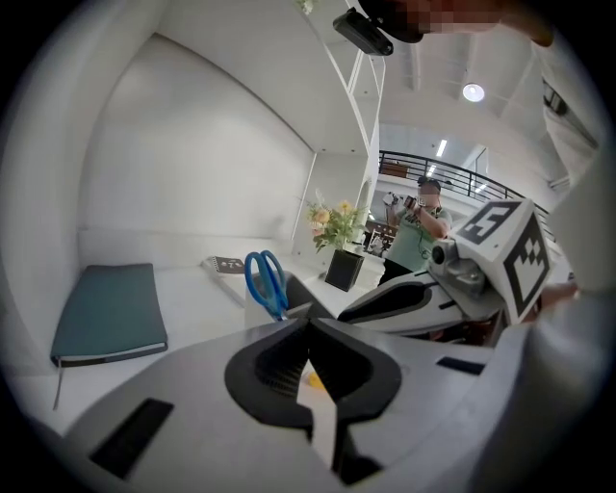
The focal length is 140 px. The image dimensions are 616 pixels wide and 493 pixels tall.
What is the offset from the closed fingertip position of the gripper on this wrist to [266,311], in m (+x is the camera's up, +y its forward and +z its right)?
(-0.019, 0.040, -0.054)

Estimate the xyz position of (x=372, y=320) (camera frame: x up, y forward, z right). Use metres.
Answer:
(-0.063, 0.111, 0.055)

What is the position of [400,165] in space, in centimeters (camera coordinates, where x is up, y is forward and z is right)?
(237.7, 347.9, 271.1)

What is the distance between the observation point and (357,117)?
32.1 centimetres

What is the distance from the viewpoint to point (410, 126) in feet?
10.45

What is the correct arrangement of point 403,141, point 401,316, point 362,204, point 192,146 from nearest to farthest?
point 401,316
point 192,146
point 362,204
point 403,141

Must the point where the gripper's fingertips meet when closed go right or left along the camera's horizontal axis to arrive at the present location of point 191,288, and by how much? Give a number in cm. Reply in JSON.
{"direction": "left", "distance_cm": 23.9}

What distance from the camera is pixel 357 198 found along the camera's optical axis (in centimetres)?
53.4

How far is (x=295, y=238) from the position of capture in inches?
26.78

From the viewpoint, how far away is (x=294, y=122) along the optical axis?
415 mm

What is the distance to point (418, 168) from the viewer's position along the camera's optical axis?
3.27 m

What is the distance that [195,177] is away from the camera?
0.916ft

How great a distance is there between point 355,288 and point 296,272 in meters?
0.23

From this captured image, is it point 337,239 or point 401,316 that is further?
point 337,239

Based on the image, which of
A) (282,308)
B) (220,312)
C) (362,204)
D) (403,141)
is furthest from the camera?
(403,141)

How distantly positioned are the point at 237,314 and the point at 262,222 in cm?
35.8

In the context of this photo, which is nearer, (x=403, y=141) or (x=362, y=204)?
(x=362, y=204)

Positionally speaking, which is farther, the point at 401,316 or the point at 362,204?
the point at 362,204

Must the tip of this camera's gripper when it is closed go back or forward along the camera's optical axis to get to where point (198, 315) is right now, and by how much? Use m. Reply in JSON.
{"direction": "forward", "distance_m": 0.077}

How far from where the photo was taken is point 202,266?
0.33m

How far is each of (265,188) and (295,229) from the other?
0.26 m

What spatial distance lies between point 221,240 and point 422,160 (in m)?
5.15

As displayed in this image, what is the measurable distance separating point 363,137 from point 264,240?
1.639 feet

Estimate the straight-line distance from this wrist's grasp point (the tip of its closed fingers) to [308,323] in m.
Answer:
0.01

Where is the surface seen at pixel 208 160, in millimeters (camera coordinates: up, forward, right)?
(214, 287, -246)

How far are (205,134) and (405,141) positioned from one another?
5374 millimetres

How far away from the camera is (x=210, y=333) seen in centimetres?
16.5
